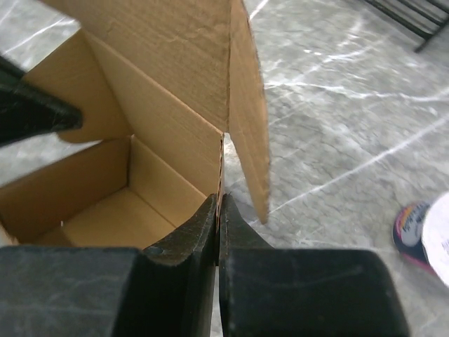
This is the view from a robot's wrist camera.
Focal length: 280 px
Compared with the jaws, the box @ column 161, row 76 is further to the left in the image.
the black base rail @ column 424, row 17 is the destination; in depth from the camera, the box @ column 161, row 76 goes farther
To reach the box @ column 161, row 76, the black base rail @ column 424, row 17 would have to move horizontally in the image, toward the left.
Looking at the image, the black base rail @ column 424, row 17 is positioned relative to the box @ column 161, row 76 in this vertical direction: up.
